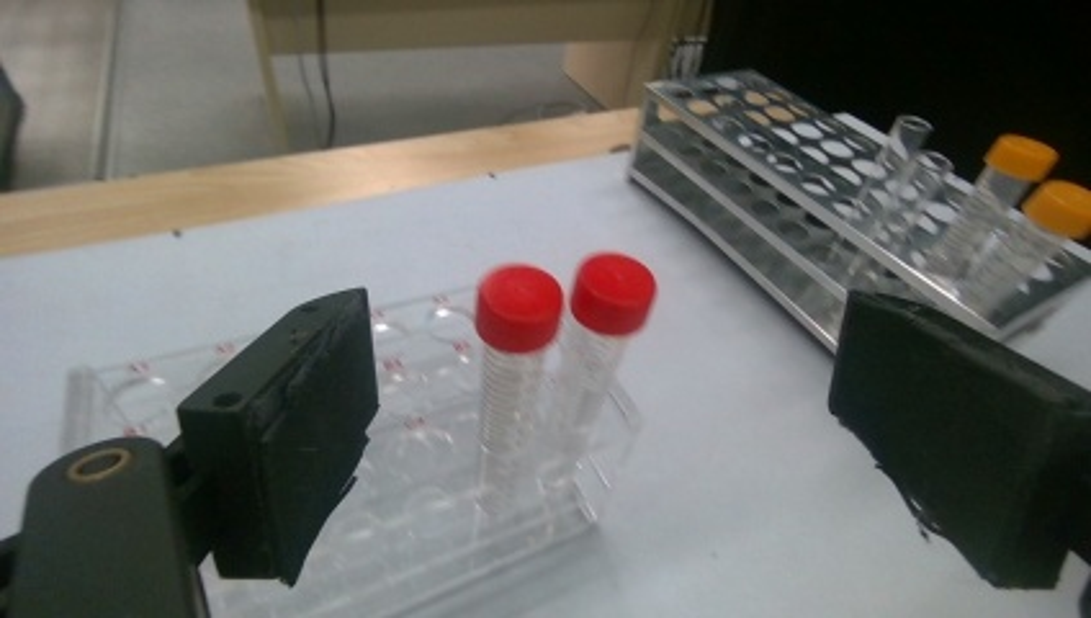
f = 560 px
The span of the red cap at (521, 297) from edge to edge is 0.020 m.
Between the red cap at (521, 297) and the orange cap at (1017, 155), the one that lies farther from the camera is the orange cap.
